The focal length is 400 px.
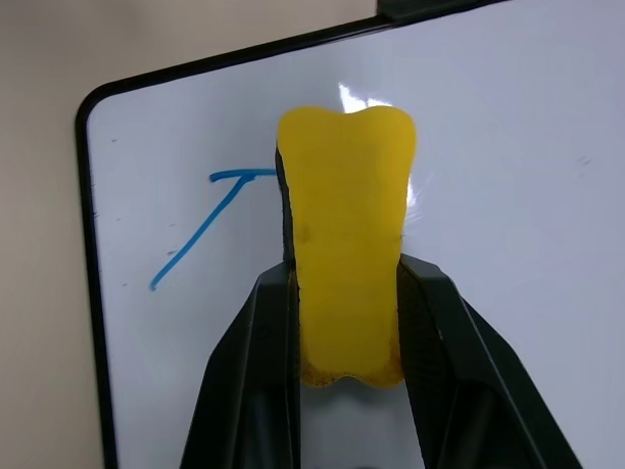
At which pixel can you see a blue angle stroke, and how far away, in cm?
(197, 231), 12.0 cm

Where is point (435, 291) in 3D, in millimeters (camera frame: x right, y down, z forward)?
(23, 11, 77)

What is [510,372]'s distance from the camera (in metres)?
0.065

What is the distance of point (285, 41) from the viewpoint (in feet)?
0.419

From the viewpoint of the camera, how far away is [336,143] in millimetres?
95

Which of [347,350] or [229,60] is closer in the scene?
[347,350]

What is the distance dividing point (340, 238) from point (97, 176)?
3.28 inches

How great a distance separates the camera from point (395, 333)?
0.300 feet

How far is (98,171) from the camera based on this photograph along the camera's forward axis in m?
0.125

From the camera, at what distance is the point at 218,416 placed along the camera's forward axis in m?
0.058

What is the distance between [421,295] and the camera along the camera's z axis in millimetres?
78

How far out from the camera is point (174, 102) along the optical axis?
127mm

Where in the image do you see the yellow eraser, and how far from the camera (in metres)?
(345, 258), 0.092 metres

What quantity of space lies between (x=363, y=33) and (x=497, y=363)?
0.104m

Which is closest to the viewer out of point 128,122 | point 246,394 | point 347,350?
point 246,394

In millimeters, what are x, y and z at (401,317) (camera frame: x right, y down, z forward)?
(20, 18, 89)

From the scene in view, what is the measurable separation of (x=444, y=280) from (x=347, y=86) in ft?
0.231

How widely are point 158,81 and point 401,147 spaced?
0.082 metres

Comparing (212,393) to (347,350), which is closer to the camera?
(212,393)
